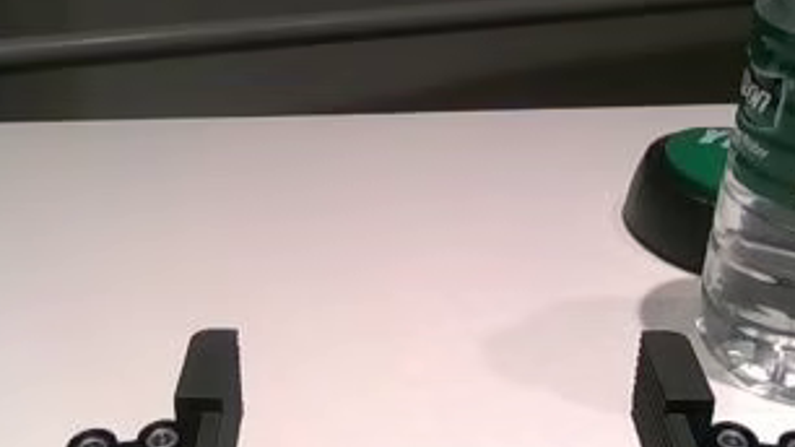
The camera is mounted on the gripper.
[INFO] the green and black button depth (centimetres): 38.8
